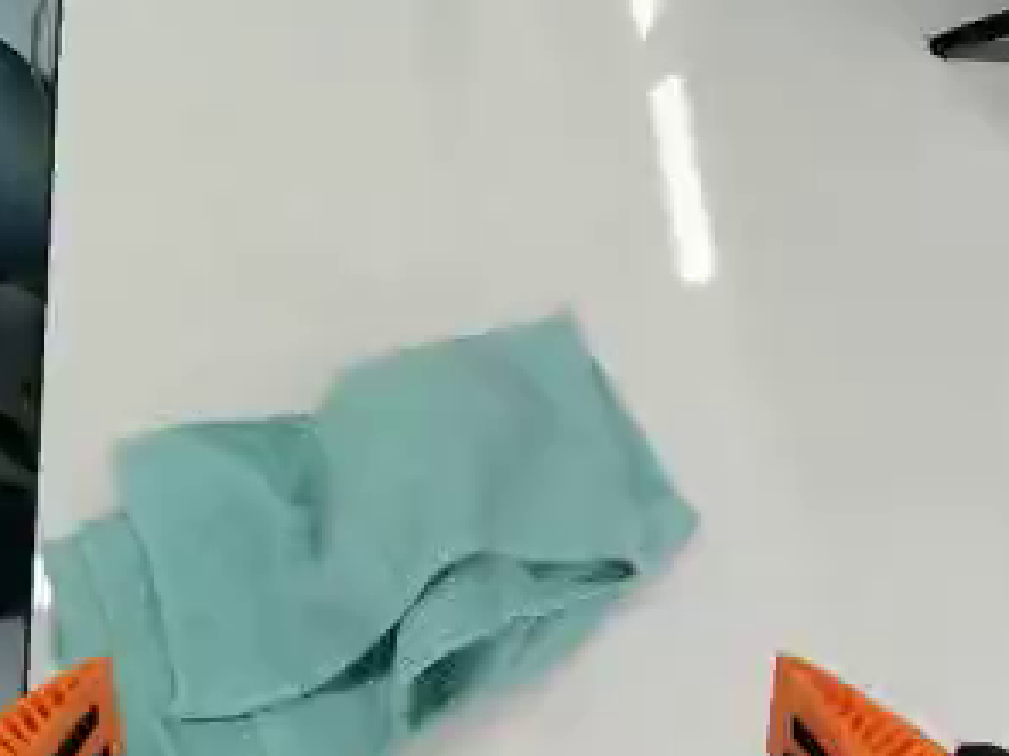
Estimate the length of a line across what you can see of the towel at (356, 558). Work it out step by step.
Real size ~ 13.4 cm
Edge pixels: (268, 418), (451, 707)
Size in the image = sqrt((451 - 268)**2 + (707 - 418)**2) = 342 px
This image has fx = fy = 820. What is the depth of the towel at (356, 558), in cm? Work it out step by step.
Distance = focal length * real size / size in the image = 820 * 13.4 / 342 = 32.1 cm
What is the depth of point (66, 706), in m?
0.158
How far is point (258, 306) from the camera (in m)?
0.364
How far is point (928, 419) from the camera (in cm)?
35.9
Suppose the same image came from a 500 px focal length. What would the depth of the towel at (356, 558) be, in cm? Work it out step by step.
Distance = focal length * real size / size in the image = 500 * 13.4 / 342 = 19.6 cm
